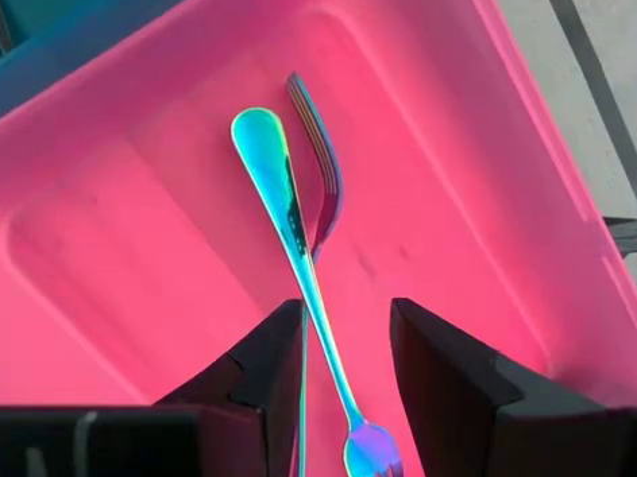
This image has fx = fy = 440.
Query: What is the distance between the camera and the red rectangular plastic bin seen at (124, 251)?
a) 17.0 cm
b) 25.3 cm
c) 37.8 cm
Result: a) 17.0 cm
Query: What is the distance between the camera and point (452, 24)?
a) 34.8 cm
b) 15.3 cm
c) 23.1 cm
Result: b) 15.3 cm
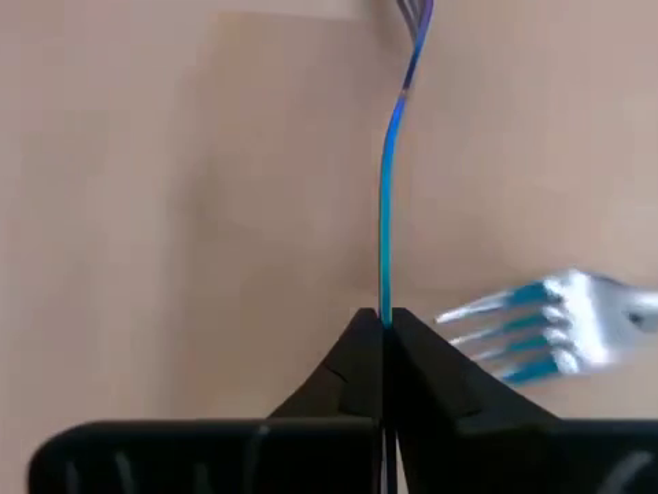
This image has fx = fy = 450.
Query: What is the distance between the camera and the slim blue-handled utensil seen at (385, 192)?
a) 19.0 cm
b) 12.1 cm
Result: b) 12.1 cm
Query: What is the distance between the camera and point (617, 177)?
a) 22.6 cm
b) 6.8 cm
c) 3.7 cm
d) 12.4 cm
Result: d) 12.4 cm
